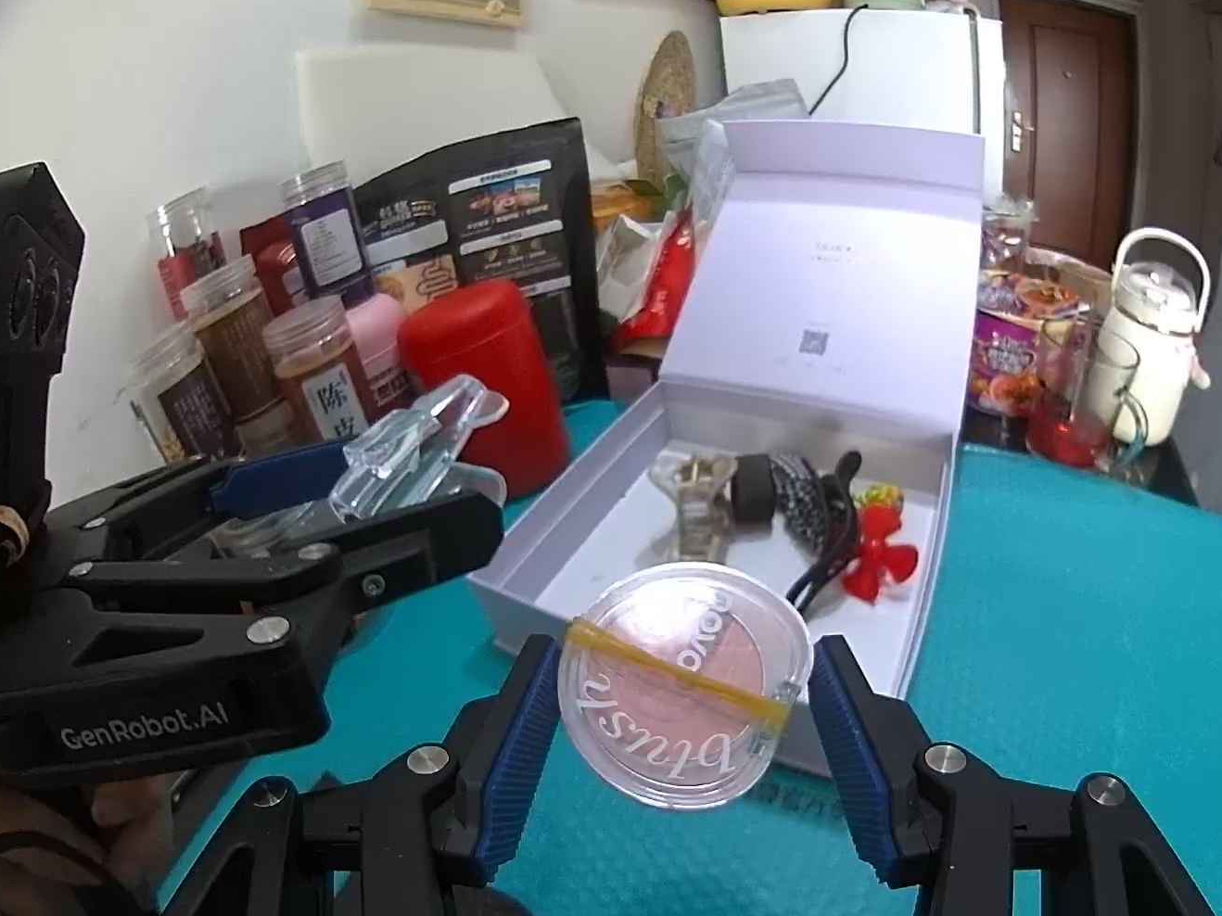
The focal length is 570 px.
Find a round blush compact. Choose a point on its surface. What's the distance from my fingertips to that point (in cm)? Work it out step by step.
Where the fingertips would meet: at (691, 653), depth ~ 12.9 cm
Round blush compact: at (686, 668), depth ~ 11.0 cm
Ahead = object depth - fingertip depth = 11.0 - 12.9 = -1.9 cm
Right of the fingertips ~ -0.1 cm
Down from the fingertips ~ -0.2 cm
Total distance = sqrt(ahead**2 + right**2 + down**2) = sqrt((-1.9)**2 + (-0.1)**2 + (-0.2)**2) = 1.9 cm
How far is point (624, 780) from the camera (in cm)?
9.8
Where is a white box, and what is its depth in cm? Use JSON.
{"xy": [846, 242], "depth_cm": 40.3}
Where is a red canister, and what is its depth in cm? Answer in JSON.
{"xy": [479, 330], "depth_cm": 35.3}
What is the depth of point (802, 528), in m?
0.345
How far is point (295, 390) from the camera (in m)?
0.293
